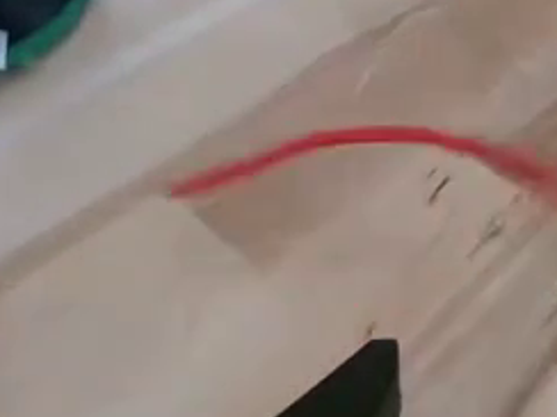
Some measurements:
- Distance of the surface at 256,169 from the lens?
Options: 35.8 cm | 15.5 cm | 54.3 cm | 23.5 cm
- 23.5 cm
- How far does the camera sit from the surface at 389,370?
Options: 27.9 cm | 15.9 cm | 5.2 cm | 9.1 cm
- 9.1 cm
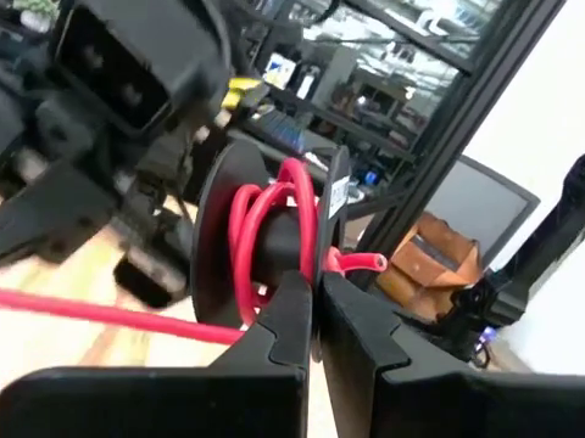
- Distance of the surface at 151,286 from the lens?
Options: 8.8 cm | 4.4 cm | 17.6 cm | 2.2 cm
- 17.6 cm
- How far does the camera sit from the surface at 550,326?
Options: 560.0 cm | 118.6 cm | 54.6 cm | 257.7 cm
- 257.7 cm
